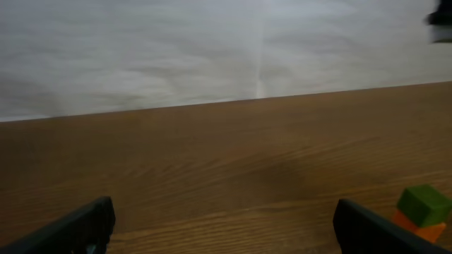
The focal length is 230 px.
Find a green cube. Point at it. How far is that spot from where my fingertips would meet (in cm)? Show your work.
Where the fingertips would meet: pixel (221, 212), depth ~ 9.6 cm
Green cube: pixel (424, 204), depth ~ 20.7 cm
Ahead = object depth - fingertip depth = 20.7 - 9.6 = 11.1 cm
Right of the fingertips ~ 18.6 cm
Down from the fingertips ~ 3.5 cm
Total distance = sqrt(ahead**2 + right**2 + down**2) = sqrt(11.1**2 + 18.6**2 + 3.5**2) = 21.9 cm
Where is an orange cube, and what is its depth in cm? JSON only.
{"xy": [431, 232], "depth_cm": 21.9}
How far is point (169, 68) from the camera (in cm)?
58.6
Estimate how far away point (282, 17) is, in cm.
58.5
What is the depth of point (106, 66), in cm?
55.0
